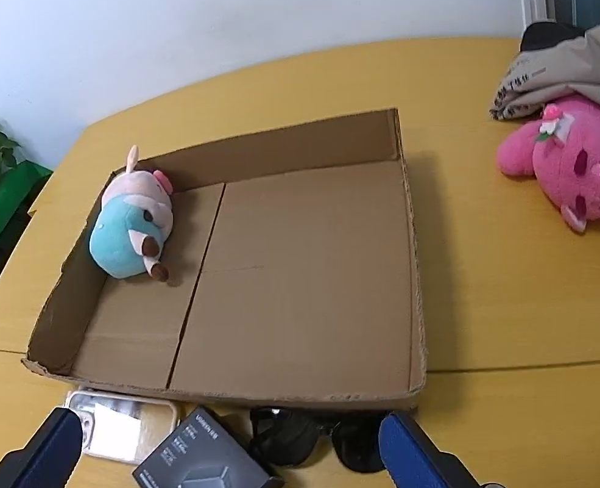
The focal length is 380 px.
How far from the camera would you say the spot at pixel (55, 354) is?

About 387 mm.

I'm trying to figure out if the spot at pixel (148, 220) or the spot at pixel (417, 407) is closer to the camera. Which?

The spot at pixel (417, 407).

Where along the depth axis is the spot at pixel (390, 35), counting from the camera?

About 794 mm.

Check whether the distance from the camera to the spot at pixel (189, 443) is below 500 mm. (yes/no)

Yes.

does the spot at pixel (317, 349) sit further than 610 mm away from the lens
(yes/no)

No.

